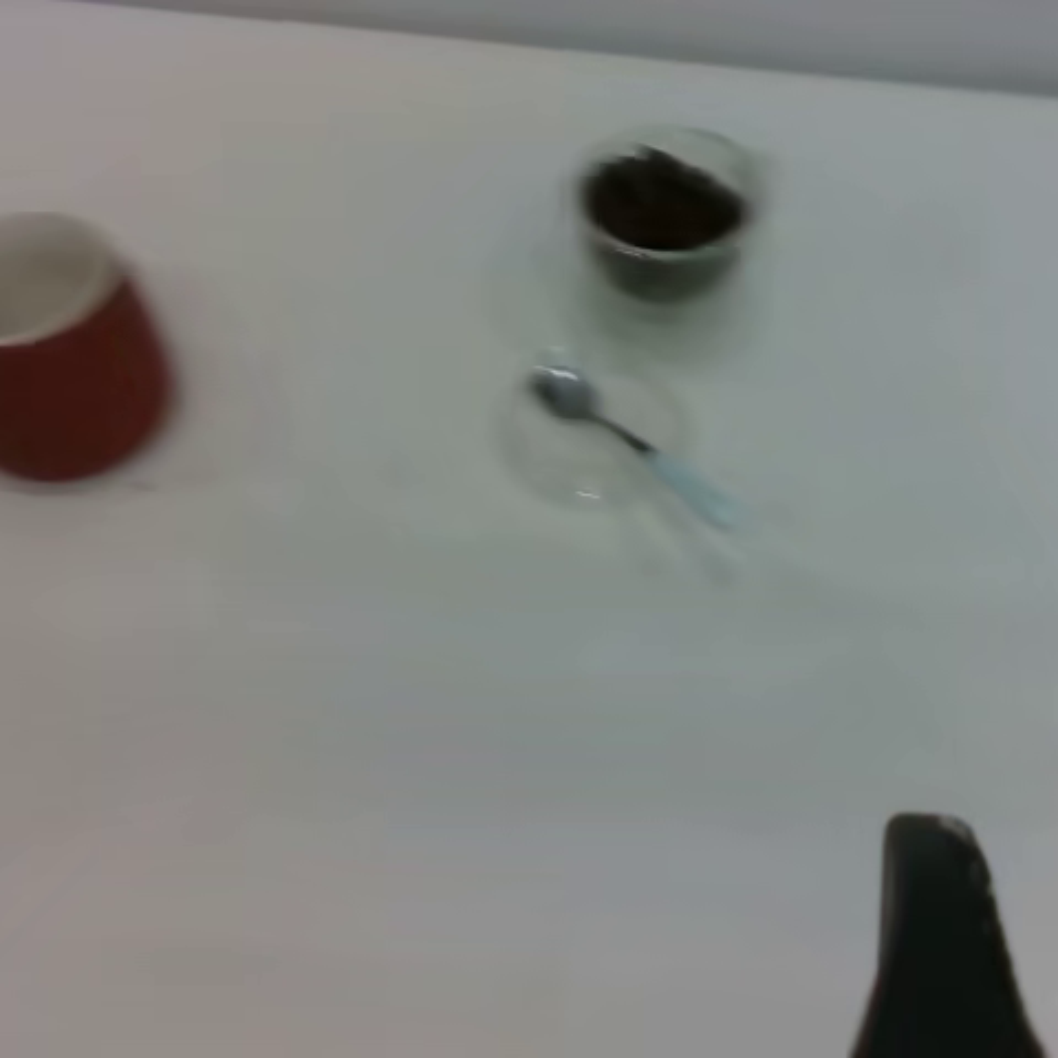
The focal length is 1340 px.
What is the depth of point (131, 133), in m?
0.713
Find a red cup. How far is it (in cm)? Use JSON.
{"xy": [84, 375], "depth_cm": 52.7}
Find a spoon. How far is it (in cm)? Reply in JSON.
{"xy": [560, 386], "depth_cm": 62.2}
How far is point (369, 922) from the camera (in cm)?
47.7
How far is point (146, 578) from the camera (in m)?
0.555
